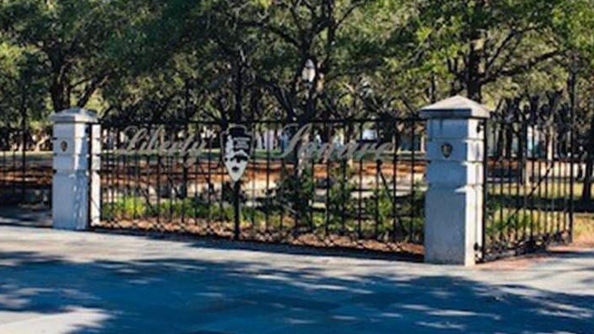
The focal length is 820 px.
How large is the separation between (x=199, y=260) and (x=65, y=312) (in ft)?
11.8

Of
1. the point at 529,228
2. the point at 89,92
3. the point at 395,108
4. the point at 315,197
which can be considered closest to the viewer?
the point at 529,228

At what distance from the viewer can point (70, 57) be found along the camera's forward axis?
21.2 meters

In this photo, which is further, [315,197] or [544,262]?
[315,197]

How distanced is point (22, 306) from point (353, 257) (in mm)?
5102

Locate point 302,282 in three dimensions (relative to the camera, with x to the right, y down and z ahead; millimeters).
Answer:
(60, 1337, 9521)

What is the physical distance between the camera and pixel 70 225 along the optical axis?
14.7m

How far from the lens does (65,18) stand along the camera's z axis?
754 inches

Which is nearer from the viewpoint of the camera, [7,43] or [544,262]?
[544,262]

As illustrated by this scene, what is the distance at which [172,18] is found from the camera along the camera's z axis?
53.6 ft

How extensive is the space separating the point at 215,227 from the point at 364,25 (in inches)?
310

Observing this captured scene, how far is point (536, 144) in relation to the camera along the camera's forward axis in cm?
1312

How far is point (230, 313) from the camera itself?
7.71 m

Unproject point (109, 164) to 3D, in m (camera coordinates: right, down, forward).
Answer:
(-3.68, -0.04, 15.97)

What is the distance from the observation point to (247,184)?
2226 centimetres

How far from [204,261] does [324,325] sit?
13.3ft

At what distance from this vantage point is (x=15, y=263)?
418 inches

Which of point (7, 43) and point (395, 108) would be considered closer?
point (7, 43)

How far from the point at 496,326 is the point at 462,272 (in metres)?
3.06

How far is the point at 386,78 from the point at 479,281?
10953 millimetres

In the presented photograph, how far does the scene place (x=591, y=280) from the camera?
9.90m

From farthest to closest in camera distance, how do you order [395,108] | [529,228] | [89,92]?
[395,108] > [89,92] > [529,228]

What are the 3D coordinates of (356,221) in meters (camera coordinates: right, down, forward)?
(1.07, 0.98, 14.83)
